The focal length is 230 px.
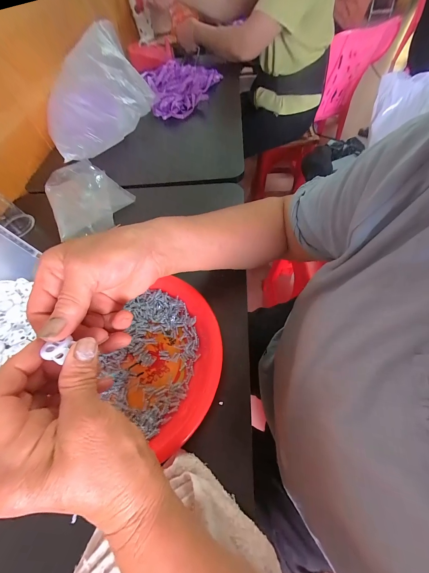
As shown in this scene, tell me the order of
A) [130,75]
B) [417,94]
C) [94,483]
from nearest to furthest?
[94,483], [130,75], [417,94]

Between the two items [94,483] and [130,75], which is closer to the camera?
[94,483]

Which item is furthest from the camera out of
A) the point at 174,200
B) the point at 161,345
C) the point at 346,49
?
the point at 346,49

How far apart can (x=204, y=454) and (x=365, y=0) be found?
274.0cm

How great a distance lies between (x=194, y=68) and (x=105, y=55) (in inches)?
10.84

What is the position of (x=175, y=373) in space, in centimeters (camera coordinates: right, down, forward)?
(-4.6, 10.4, 26.9)

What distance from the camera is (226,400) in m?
0.252

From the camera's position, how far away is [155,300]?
12.38 inches

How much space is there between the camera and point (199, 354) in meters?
0.275

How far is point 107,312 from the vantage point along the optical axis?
8.92 inches

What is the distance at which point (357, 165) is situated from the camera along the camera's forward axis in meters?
0.217

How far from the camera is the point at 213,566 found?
14.8cm

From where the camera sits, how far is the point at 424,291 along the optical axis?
0.162 meters

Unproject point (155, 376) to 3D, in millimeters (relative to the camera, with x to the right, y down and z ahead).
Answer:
(-70, 107, 269)

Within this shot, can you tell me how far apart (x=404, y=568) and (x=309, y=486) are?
11.0 centimetres

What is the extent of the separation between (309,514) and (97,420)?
28.5 cm

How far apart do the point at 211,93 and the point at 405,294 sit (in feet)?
2.766

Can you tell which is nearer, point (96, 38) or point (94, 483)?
point (94, 483)

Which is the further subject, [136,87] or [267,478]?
[136,87]

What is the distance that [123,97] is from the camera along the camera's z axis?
0.517 m

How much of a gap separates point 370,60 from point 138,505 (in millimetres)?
2304

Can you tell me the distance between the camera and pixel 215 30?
74.1 centimetres

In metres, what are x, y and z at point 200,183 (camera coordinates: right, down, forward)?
(-0.028, -0.210, 0.458)
